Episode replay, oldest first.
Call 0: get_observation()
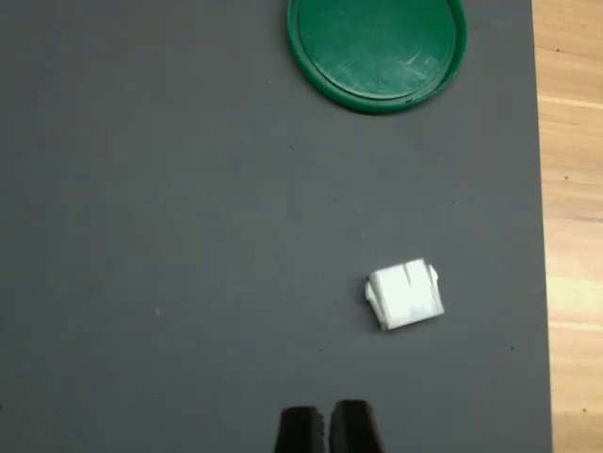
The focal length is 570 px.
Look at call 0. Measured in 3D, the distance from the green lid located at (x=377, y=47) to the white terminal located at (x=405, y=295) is 12.2 cm.
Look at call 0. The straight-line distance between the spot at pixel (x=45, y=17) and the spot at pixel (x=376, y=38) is 15.3 cm.
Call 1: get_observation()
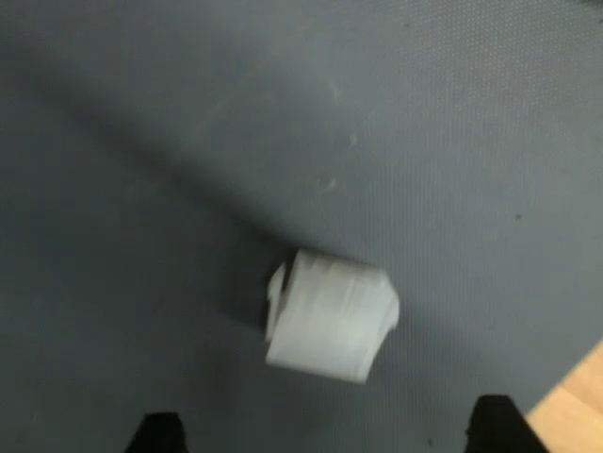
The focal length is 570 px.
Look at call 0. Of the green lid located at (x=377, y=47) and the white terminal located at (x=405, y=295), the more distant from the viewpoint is the green lid.
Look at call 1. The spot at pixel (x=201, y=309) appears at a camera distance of 14.4 cm.
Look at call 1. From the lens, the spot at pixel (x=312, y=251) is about 14.1 cm away.
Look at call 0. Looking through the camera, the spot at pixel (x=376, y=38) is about 27.9 cm away.
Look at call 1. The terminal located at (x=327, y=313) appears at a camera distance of 13.3 cm.
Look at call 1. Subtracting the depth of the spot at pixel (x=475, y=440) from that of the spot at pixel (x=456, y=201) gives 3.3 cm.
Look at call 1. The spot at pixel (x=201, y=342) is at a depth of 14.7 cm.
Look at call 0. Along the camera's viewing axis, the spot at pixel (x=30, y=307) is 22.8 cm out.
